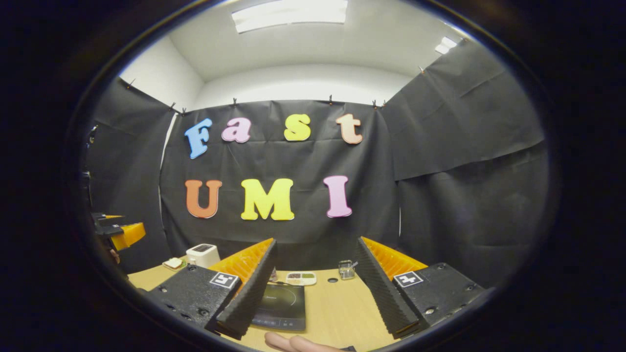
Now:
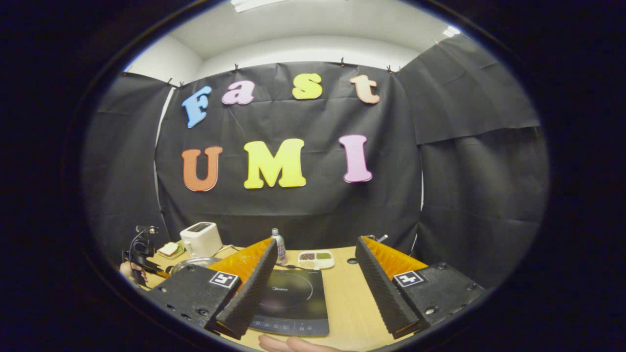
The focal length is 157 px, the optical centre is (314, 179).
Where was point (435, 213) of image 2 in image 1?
[411, 241]
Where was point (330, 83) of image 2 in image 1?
[318, 124]
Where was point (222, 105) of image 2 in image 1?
[221, 141]
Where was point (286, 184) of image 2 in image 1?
[277, 217]
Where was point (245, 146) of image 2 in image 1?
[242, 183]
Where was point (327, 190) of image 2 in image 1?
[312, 223]
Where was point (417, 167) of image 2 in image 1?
[394, 200]
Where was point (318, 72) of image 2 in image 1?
[307, 112]
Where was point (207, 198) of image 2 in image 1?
[208, 224]
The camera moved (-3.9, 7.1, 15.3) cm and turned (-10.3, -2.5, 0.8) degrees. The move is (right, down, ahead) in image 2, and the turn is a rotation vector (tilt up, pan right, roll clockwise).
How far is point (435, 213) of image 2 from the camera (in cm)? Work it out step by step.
Match in image 1: (411, 241)
Lens distortion: too large to triangulate
Depth ≈ 69.0 cm
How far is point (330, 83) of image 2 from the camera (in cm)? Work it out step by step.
Match in image 1: (318, 124)
Lens distortion: too large to triangulate
Depth ≈ 88.8 cm
